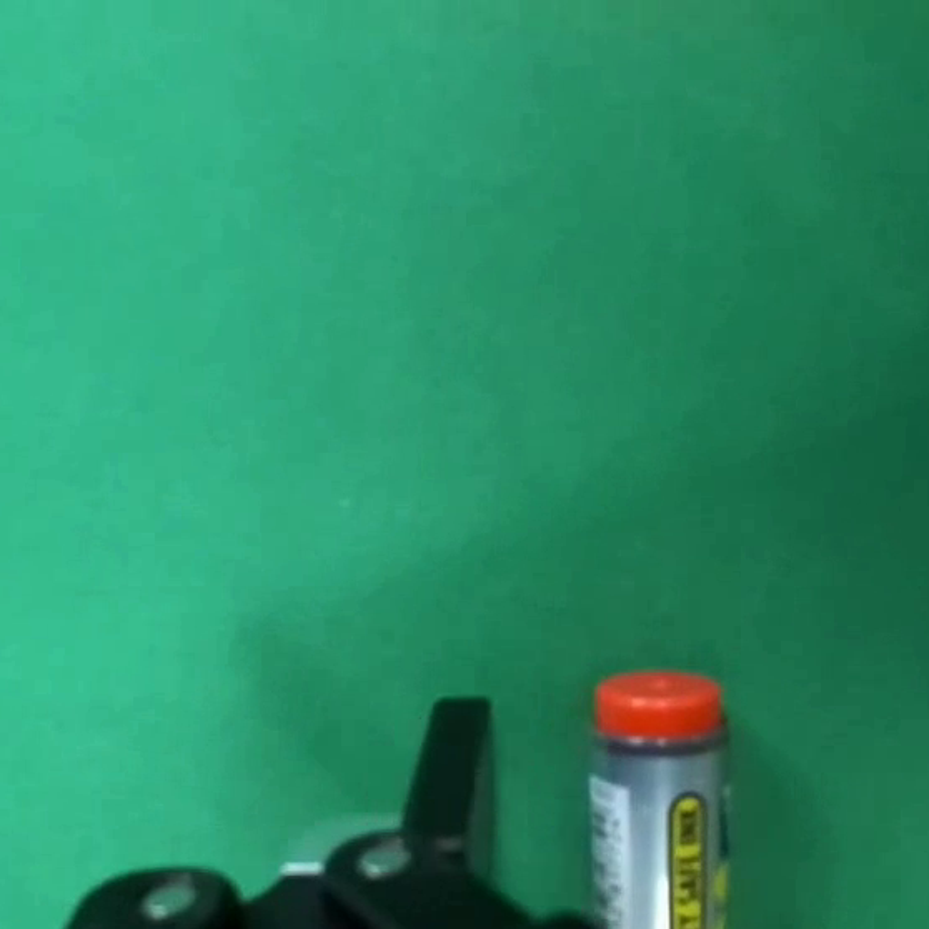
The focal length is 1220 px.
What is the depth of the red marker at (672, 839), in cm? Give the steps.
True span: about 1.8 cm
Edge pixels: (591, 839), (725, 839)
Apparent span = 725 - 591 = 134 px
Distance = focal length * true span / apparent span = 1220 * 1.8 / 134 = 16.4 cm
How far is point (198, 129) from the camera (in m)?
0.156
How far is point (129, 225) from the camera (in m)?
0.158
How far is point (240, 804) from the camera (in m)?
0.172
